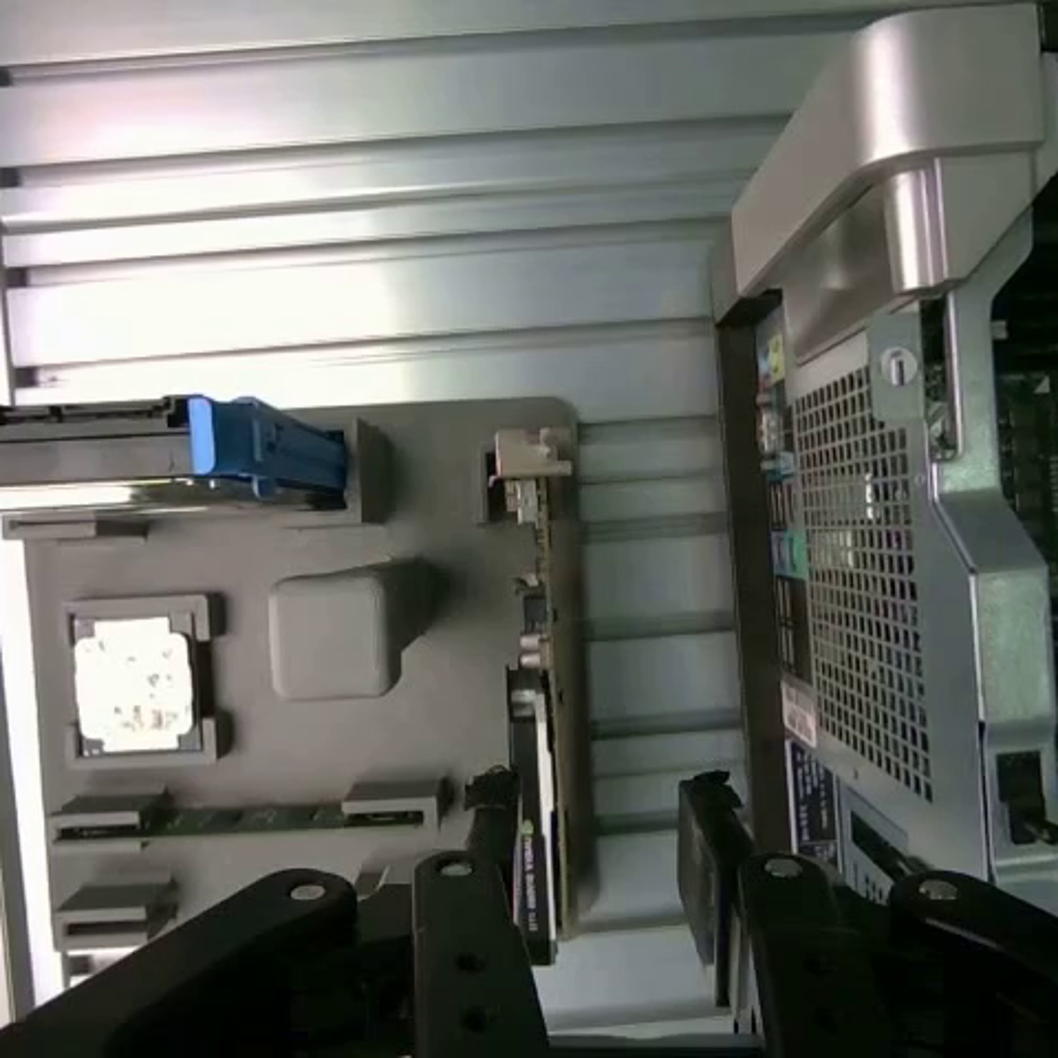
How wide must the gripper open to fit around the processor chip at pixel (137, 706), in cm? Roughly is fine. Around 4 cm
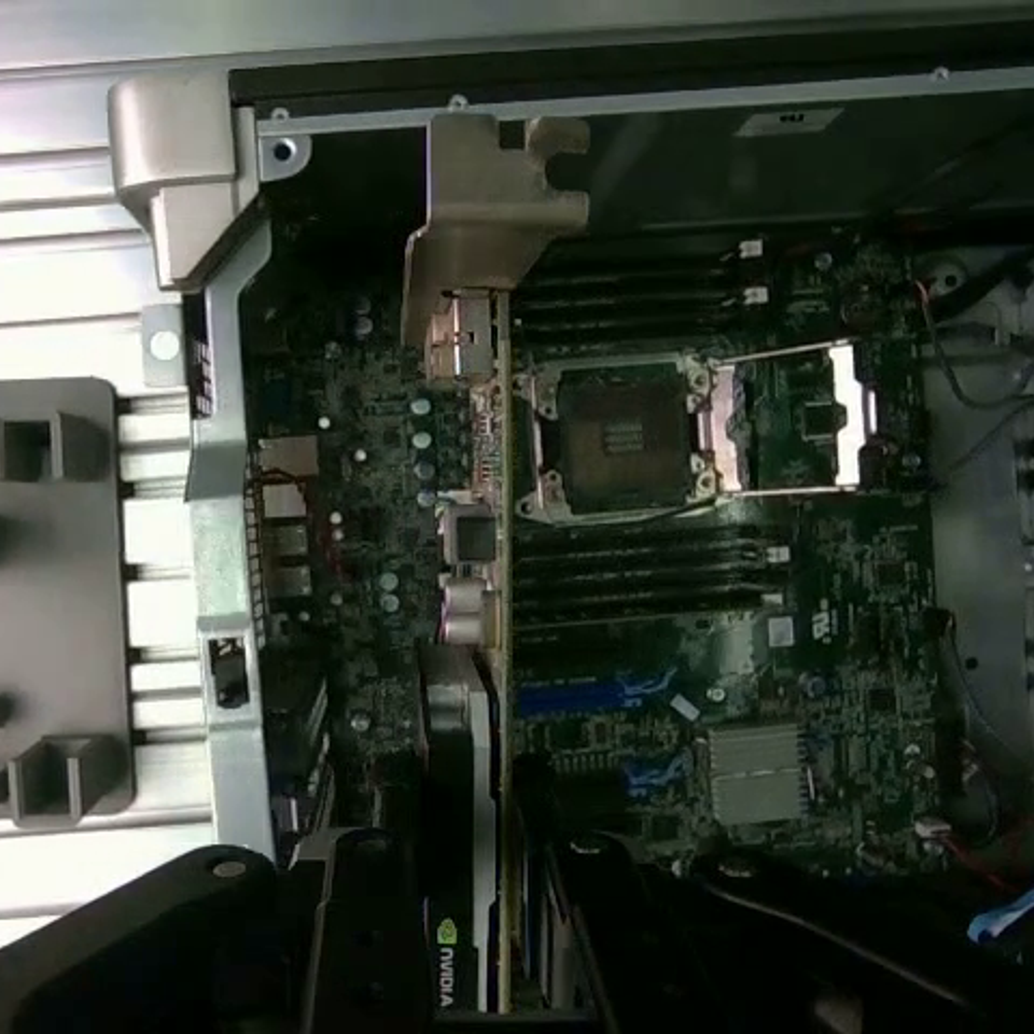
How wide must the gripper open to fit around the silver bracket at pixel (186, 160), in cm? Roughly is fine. Around 4 cm
